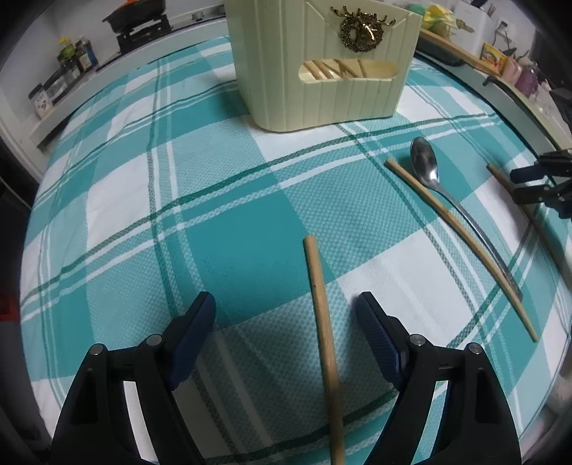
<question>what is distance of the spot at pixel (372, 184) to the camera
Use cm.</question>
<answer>about 14.9 cm</answer>
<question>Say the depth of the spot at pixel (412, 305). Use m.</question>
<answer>about 0.111 m</answer>
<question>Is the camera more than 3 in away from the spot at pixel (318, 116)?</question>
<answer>yes</answer>
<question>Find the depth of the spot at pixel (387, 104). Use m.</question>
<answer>about 0.172 m</answer>
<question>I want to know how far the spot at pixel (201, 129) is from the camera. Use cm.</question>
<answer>about 18.4 cm</answer>
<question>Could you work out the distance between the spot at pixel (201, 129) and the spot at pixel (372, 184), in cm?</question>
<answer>about 16.1 cm</answer>
